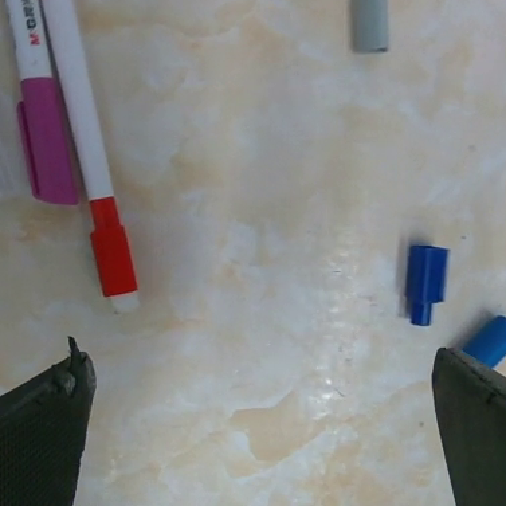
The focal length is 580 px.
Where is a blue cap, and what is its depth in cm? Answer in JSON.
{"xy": [426, 255], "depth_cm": 23.6}
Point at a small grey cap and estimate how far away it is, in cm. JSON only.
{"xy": [369, 7], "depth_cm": 21.5}
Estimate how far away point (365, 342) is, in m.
0.248
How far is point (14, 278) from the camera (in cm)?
20.4
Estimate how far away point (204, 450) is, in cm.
23.6
